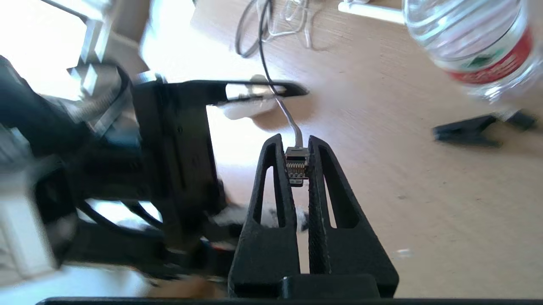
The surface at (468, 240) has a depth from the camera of 26.8 cm.
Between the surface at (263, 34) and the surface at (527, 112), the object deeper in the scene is the surface at (263, 34).
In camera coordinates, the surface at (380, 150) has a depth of 35.7 cm.
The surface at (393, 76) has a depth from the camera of 36.0 cm.
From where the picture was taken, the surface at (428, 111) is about 31.8 cm away.
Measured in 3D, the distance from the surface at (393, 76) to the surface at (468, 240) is 21.2 cm.
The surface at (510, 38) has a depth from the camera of 18.8 cm.
